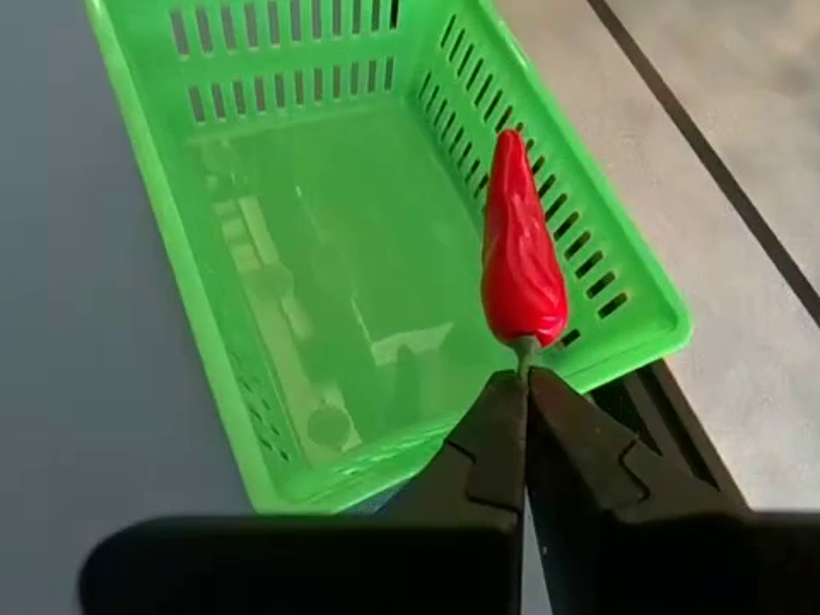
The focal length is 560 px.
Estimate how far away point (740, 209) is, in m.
1.55
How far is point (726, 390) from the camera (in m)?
1.28
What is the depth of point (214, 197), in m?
0.19
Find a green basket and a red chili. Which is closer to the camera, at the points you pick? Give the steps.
Green basket: pixel (318, 110), depth ~ 21.2 cm
Red chili: pixel (523, 292), depth ~ 11.2 cm
Compare the depths: 11.2 < 21.2
Closer to the camera: red chili
